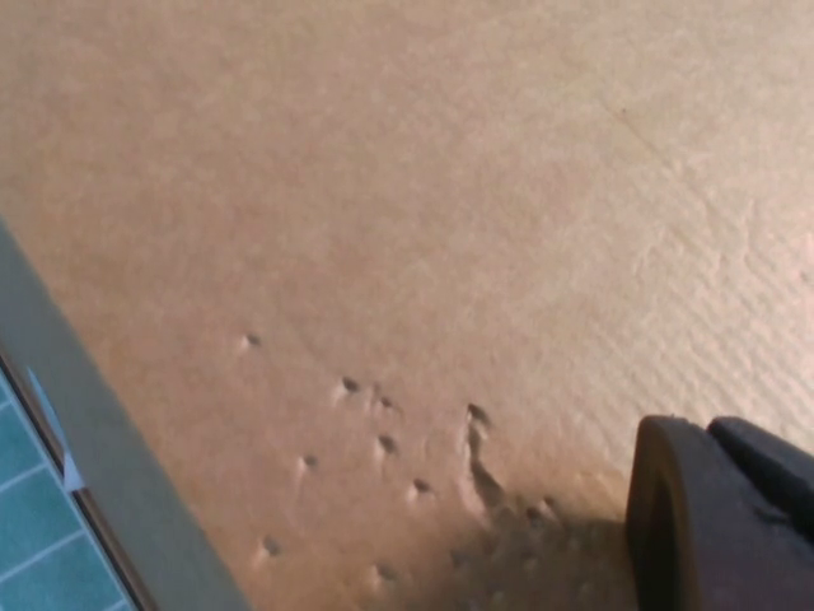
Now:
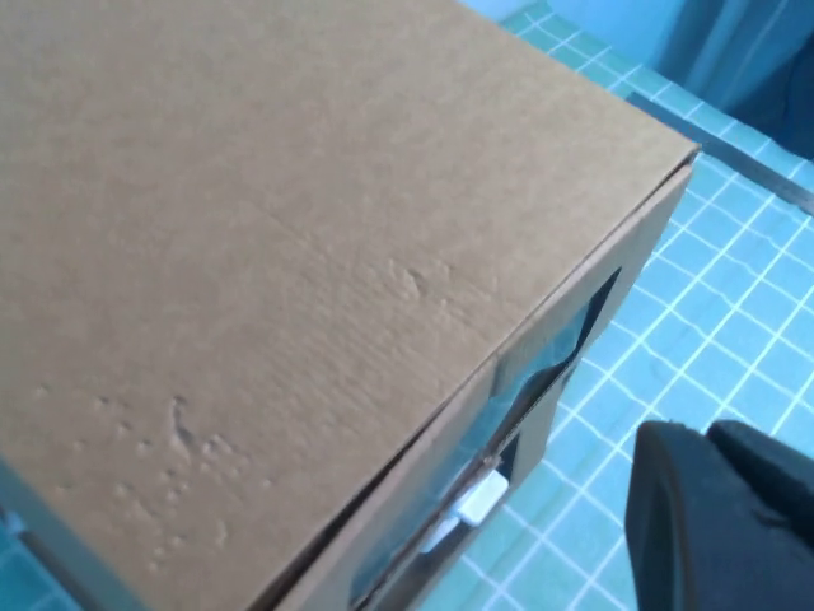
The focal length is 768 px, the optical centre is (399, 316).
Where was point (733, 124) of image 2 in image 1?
out of view
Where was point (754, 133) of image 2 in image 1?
out of view
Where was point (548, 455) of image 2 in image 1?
hidden
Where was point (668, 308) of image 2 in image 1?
out of view
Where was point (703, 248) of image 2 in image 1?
out of view
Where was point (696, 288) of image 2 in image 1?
out of view
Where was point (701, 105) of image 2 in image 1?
out of view
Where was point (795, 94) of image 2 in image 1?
out of view
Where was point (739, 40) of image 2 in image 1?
out of view
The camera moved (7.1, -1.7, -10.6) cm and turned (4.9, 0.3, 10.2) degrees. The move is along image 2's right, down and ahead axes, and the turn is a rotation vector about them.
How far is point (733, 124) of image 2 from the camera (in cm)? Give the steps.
Match in image 1: out of view, so can't triangulate
Estimated depth ~ 76.7 cm
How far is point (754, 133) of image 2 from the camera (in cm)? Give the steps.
Match in image 1: out of view, so can't triangulate
Estimated depth ~ 76.5 cm
